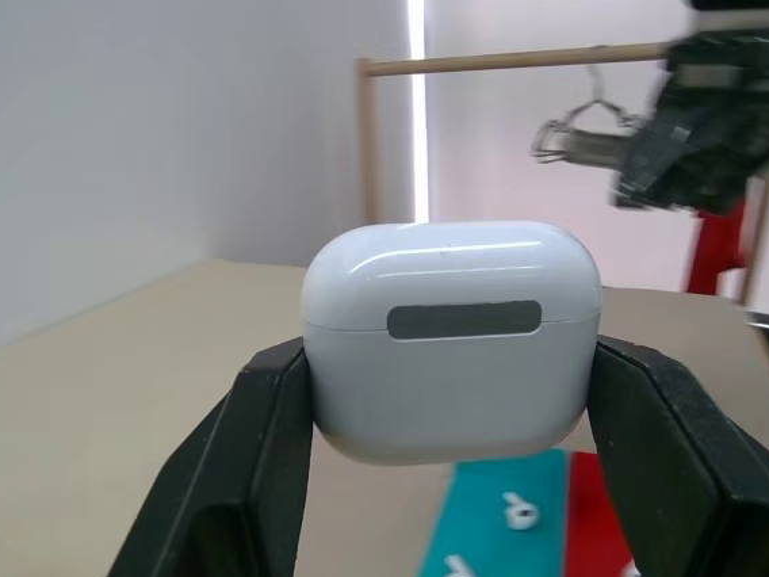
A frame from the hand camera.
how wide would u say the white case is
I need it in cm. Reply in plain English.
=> The width across the white case works out to 4.8 cm.
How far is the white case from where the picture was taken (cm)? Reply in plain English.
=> The distance between the camera and the white case comes out to 8.6 cm.
